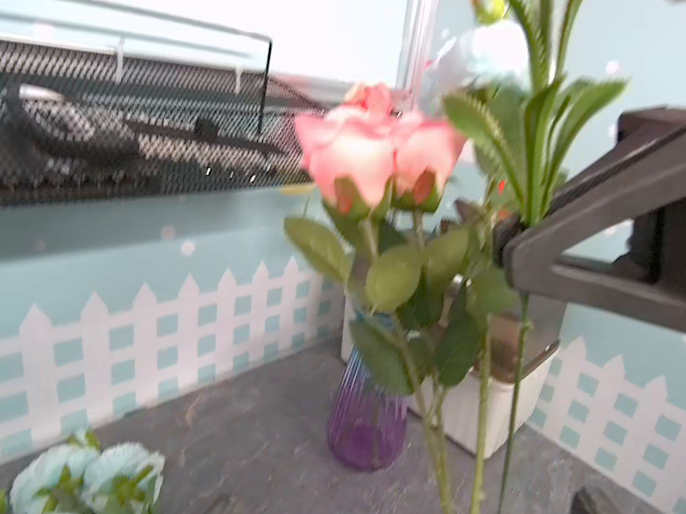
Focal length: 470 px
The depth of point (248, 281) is 31 in.
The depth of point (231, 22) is 25 in.
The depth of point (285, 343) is 35 in.
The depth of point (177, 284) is 28 in.
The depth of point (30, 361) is 24 in.
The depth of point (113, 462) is 20 in.
